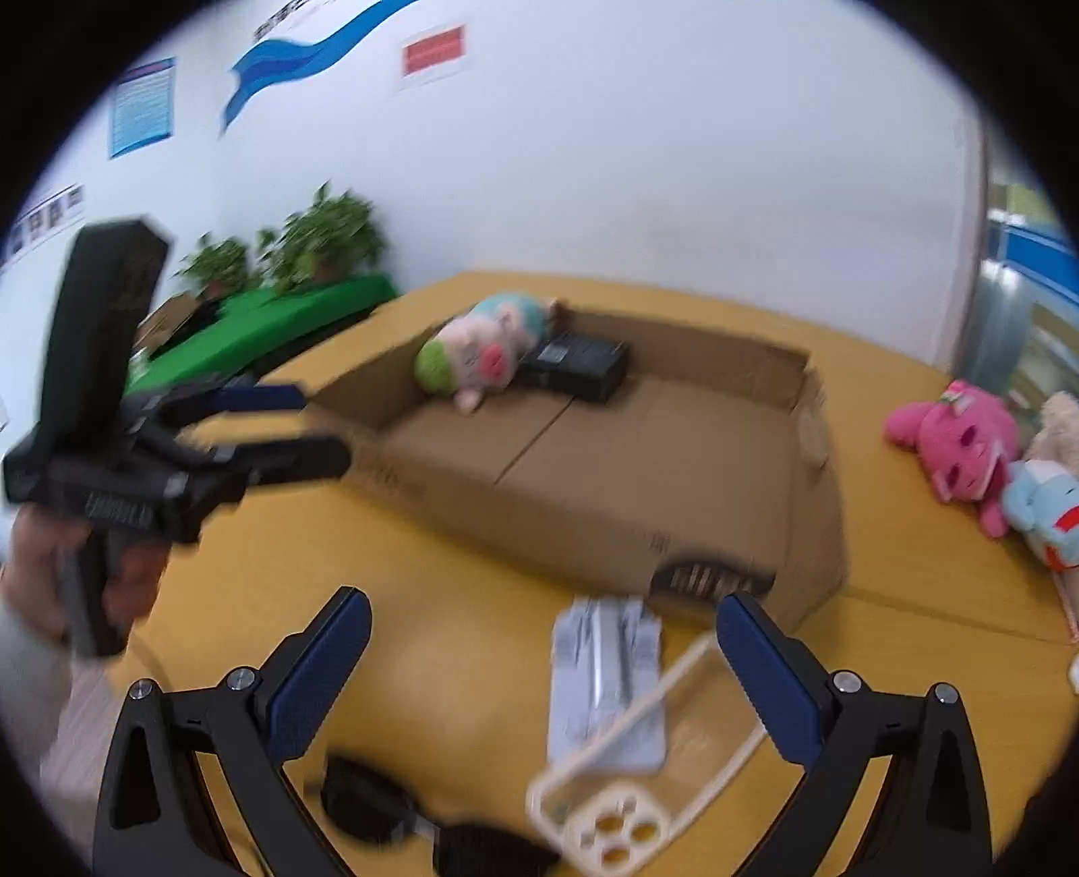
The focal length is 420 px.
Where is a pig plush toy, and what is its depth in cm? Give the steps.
Pixel: (473, 354)
Edges: (462, 314), (515, 371)
Apparent size = sqrt((515 - 462)**2 + (371 - 314)**2) = 78 px
True size ~ 9.8 cm
Distance = focal length * true size / apparent size = 420 * 9.8 / 78 = 52.8 cm
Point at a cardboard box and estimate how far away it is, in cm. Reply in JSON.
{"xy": [683, 491], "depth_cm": 36.2}
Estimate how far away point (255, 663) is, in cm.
23.3
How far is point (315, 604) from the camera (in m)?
0.28
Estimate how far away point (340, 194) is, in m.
1.18
